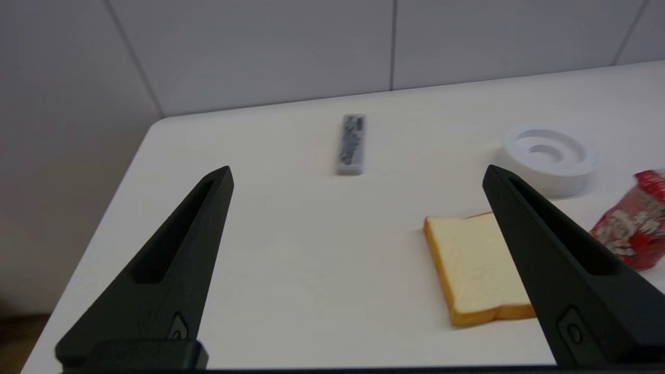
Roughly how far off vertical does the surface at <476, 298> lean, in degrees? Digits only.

89

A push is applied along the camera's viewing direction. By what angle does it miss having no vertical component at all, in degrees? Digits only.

43

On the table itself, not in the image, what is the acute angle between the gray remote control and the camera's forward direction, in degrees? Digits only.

11

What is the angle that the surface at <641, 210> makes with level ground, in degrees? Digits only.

84

